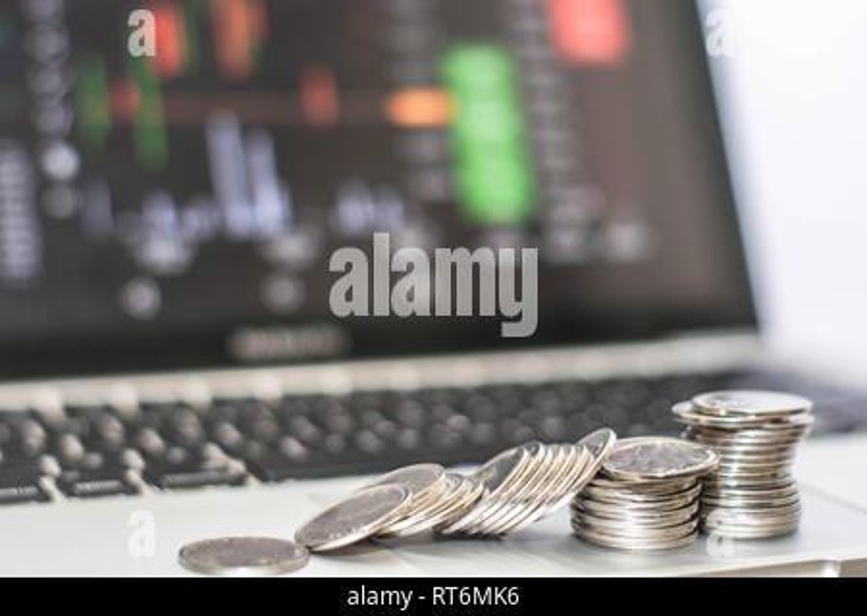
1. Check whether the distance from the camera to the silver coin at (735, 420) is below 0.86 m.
Yep
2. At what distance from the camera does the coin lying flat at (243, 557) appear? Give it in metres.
0.340 m
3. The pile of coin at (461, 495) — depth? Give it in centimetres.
34.7 cm
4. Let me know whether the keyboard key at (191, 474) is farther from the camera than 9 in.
Yep
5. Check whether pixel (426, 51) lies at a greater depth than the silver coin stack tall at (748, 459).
Yep
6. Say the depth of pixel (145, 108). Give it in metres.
0.518 m
